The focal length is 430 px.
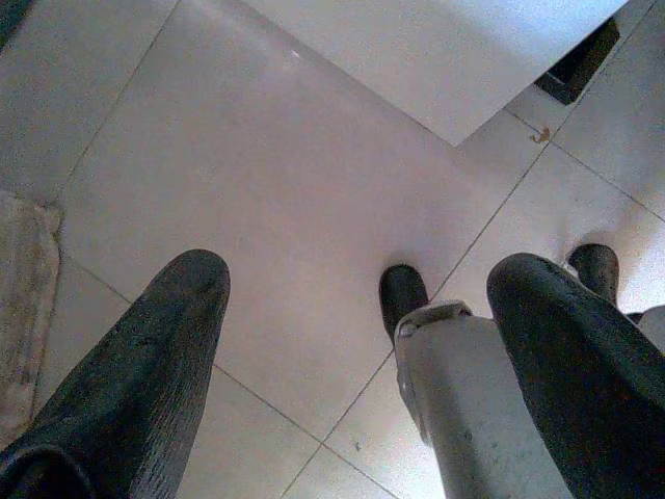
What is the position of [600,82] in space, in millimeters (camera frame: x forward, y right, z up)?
(599, 376, 236)

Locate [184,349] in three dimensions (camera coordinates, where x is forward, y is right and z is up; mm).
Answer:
(73, -26, -17)

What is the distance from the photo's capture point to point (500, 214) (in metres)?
0.606

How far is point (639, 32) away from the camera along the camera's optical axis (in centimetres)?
59.7

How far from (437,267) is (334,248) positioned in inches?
6.02

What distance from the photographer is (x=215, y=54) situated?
2.098 ft

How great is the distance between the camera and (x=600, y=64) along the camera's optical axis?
573mm

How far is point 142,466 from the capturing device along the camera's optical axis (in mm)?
61

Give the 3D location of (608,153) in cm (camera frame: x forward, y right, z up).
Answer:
(59.8, 38.7, 13.5)

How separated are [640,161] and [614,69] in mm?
137

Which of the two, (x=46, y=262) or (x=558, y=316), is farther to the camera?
(x=46, y=262)

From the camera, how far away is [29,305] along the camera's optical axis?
64.2 centimetres

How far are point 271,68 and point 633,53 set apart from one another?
51.8 centimetres

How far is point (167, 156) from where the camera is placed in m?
0.638

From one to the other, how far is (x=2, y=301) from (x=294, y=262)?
0.447 metres

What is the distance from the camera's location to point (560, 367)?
76mm

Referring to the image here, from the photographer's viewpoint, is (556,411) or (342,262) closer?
(556,411)

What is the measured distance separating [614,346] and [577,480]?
0.083ft

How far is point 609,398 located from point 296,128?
60.3cm

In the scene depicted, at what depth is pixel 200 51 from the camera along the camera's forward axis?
0.642 metres

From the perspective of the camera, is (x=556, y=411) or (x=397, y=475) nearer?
(x=556, y=411)
